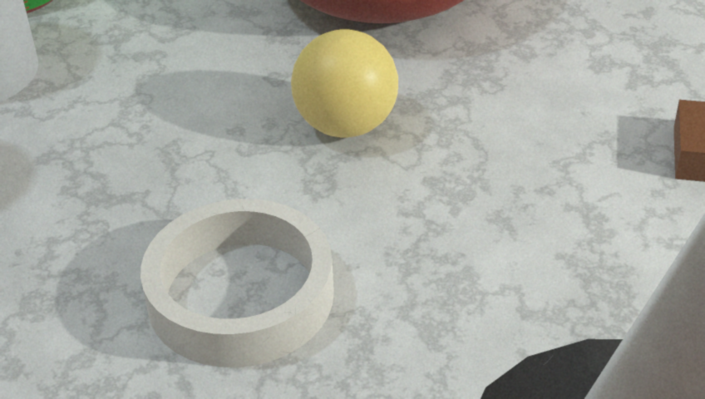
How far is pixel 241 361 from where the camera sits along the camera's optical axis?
56.8 cm

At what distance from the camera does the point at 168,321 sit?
564mm

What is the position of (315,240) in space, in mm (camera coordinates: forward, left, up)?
(600, 19, -21)

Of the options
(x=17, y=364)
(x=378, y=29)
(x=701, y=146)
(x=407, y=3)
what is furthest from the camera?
(x=378, y=29)

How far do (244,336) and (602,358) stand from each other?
22.5 centimetres

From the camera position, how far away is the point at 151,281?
0.582 meters

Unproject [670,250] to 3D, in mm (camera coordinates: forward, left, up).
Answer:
(621, -167, -27)

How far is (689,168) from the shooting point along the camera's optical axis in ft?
2.153

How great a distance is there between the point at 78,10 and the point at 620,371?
0.586 meters

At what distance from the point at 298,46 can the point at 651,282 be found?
289mm

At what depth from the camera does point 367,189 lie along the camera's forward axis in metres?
0.665

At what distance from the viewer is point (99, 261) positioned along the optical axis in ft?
2.059

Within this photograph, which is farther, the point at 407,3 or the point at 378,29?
the point at 378,29

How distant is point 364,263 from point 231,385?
10.3 cm

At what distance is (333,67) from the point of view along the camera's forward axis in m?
0.657

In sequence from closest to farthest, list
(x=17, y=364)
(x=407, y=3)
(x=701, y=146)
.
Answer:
(x=17, y=364) < (x=701, y=146) < (x=407, y=3)

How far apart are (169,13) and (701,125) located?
1.183 feet

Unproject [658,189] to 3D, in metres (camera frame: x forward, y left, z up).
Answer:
(0.657, -0.170, 0.006)

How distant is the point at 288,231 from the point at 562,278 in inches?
5.64

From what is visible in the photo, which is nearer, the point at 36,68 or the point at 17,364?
the point at 17,364

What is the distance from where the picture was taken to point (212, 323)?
0.559 meters

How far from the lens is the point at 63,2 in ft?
2.691

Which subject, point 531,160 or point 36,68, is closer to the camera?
point 531,160
